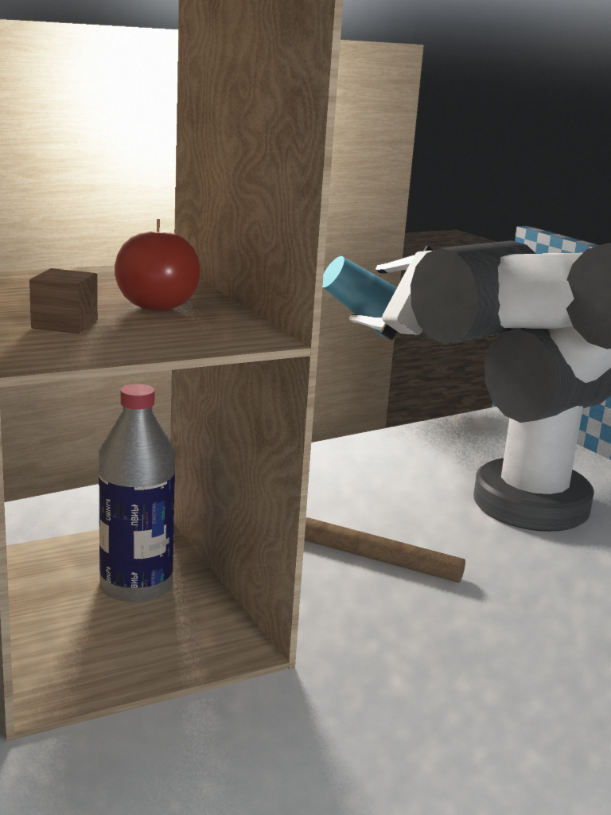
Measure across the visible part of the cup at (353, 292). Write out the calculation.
True size ~ 5.5 cm
Edges: (346, 306), (366, 270)
Size in pixels = sqrt((366 - 346)**2 + (306 - 270)**2) = 41 px
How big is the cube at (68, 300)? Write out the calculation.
True size ~ 5.1 cm
Edges: (30, 300), (97, 300)
Size in pixels = 97 - 30 = 67 px
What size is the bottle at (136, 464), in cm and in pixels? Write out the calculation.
True size ~ 20.3 cm
Edges: (136, 384), (136, 602)
Size in pixels = 602 - 384 = 218 px
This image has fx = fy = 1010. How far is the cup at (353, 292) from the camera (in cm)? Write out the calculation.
Distance from the camera = focal length * true size / size in pixels = 1010 * 5.5 / 41 = 135.5 cm
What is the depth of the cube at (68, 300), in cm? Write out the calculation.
Distance from the camera = focal length * true size / size in pixels = 1010 * 5.1 / 67 = 76.9 cm
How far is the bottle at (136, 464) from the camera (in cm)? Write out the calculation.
Distance from the camera = focal length * true size / size in pixels = 1010 * 20.3 / 218 = 94.1 cm
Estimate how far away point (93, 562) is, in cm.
100.4
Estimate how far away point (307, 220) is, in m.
0.750
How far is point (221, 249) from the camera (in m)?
0.896
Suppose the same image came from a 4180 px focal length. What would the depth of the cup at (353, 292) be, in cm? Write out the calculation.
Distance from the camera = focal length * true size / size in pixels = 4180 * 5.5 / 41 = 560.7 cm
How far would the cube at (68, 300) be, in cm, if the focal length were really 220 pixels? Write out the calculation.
Distance from the camera = focal length * true size / size in pixels = 220 * 5.1 / 67 = 16.7 cm
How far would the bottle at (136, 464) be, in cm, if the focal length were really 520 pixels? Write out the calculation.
Distance from the camera = focal length * true size / size in pixels = 520 * 20.3 / 218 = 48.4 cm
